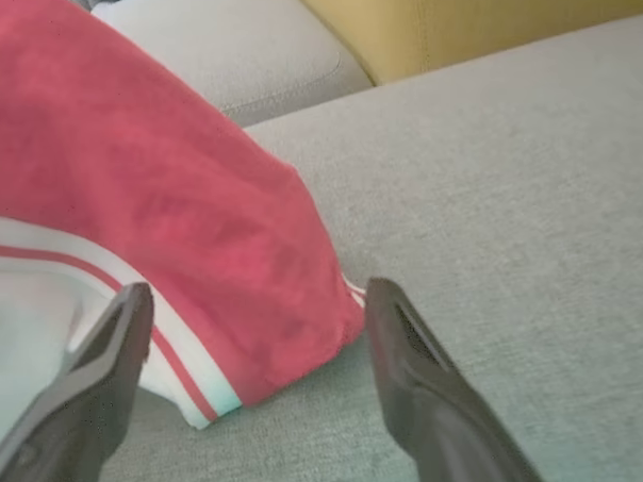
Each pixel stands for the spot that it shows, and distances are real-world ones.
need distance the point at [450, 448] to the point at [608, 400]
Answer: 10.7 centimetres
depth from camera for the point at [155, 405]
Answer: 18.1 centimetres
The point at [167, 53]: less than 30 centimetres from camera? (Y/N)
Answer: N
